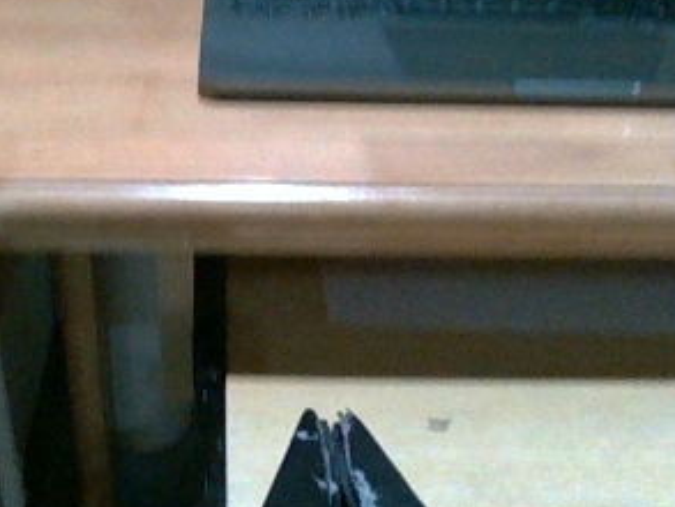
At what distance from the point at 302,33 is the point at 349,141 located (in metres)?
0.107

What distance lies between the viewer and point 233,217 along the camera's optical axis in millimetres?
299

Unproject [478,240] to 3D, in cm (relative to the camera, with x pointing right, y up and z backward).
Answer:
(4.6, 0.4, -31.1)

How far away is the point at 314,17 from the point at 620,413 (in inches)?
9.08

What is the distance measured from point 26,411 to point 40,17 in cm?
48.1

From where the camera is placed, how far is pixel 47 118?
1.122 feet

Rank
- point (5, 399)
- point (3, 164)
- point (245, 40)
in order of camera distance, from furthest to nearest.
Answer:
point (5, 399)
point (245, 40)
point (3, 164)

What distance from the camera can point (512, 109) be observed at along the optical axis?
0.373 meters

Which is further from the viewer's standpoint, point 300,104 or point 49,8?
point 49,8

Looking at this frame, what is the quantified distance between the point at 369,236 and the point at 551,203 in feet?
0.201

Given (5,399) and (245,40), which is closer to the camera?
(245,40)

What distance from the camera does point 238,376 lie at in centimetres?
33.7

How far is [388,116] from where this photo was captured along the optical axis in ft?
1.184

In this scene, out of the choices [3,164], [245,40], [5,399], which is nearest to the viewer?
[3,164]

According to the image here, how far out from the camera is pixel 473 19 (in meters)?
0.455

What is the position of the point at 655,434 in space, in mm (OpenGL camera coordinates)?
(109, -62, -328)

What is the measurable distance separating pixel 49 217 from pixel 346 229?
9.7 centimetres

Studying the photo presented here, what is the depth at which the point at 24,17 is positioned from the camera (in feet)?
1.467

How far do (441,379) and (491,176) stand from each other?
78 mm

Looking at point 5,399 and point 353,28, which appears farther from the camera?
point 5,399

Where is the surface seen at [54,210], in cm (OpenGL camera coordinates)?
(-9.2, 1.4, -29.2)

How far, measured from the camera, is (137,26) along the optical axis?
1.464ft

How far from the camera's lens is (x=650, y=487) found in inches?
11.97
